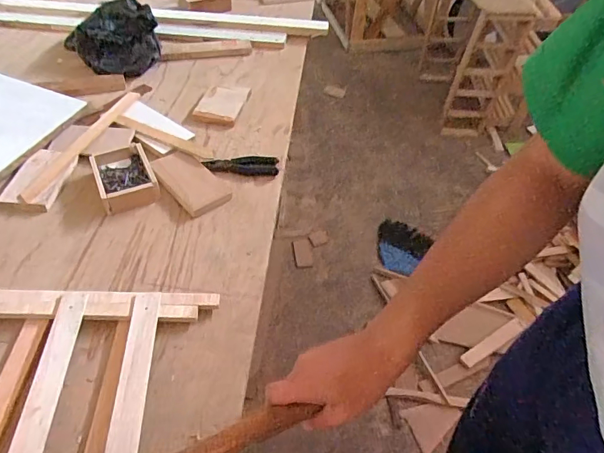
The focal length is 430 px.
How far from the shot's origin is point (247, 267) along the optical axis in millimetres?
674

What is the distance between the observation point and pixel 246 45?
114.9 centimetres

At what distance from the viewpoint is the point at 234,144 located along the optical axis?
34.60 inches

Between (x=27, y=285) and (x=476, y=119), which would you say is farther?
(x=476, y=119)

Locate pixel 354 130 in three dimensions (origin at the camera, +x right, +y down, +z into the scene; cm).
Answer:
(28.6, -53.5, 240.3)

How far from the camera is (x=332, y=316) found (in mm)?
1510

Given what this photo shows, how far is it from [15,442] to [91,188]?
41.0cm

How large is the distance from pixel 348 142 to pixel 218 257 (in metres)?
1.756

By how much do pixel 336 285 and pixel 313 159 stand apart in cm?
73.9

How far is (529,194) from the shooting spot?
1.378 feet

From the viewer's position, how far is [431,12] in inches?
97.11

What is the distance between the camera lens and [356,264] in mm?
1640

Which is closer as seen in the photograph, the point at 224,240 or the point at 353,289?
the point at 224,240

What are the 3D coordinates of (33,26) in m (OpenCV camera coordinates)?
(-0.785, -0.585, 1.173)

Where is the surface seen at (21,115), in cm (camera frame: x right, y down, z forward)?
(-57.5, -22.8, 82.9)

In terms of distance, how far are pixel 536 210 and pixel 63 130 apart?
0.831 m

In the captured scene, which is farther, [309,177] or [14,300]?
[309,177]

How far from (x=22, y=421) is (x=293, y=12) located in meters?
1.360

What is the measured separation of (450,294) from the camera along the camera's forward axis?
0.441m

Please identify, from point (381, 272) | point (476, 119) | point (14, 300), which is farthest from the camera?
point (476, 119)

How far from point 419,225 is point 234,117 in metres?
1.057

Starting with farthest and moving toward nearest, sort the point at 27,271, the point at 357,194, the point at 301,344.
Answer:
the point at 357,194 → the point at 301,344 → the point at 27,271

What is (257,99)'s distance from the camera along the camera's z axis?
3.321ft
